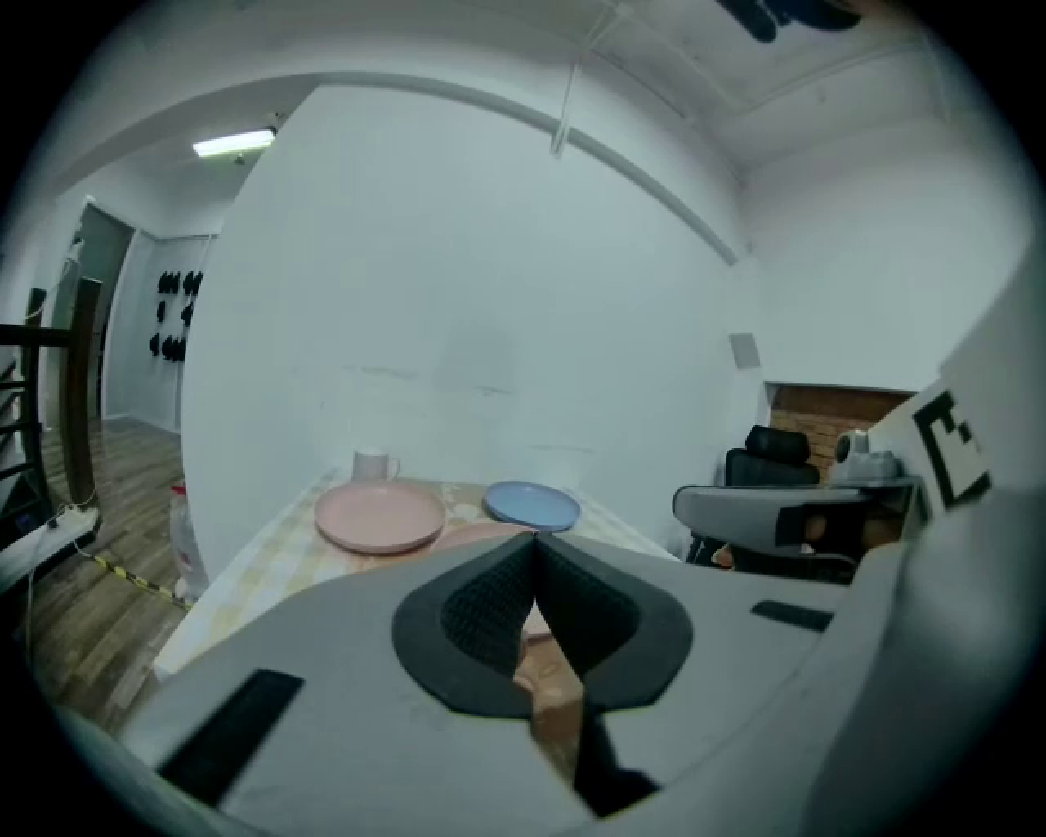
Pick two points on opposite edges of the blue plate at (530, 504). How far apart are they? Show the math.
True size ≈ 24.6 cm
Edges: (485, 495), (579, 516)
Size in the image = √((579 − 485)² + (516 − 495)²) = 96 px
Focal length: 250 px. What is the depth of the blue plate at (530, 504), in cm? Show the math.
Distance = focal length × true size / size in the image = 250 × 24.6 / 96 = 64.1 cm
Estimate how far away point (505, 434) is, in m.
0.743
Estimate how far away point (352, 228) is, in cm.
50.4
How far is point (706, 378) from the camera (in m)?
1.103
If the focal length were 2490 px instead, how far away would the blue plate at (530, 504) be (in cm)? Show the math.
Distance = focal length × true size / size in the image = 2490 × 24.6 / 96 = 638.1 cm
